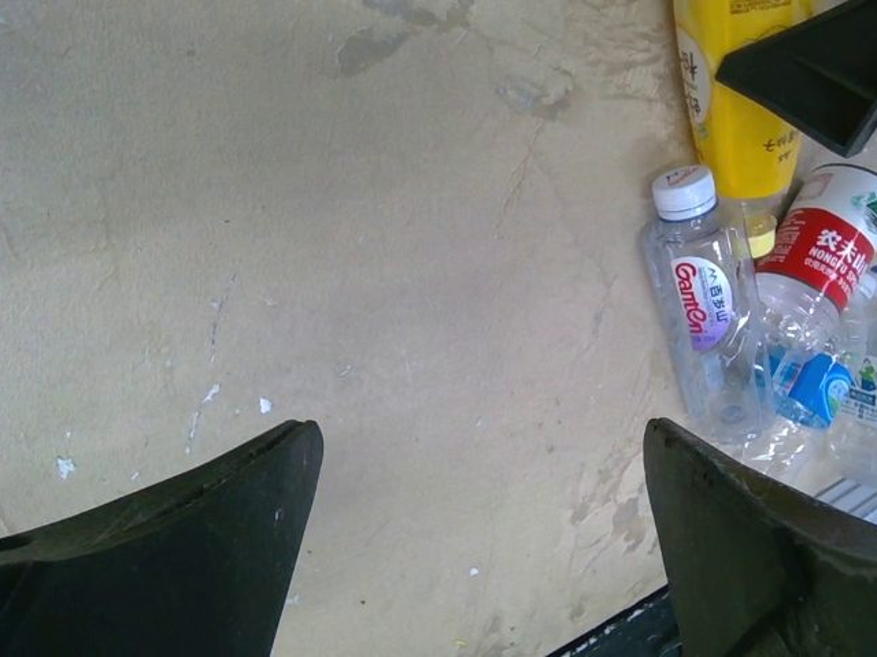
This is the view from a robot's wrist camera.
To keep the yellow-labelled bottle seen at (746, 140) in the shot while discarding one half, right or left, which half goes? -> Left.
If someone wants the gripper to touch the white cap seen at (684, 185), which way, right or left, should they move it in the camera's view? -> Right.
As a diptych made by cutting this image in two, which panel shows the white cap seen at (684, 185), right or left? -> Right.
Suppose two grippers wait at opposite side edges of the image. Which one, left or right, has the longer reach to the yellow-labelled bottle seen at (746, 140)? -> Left.
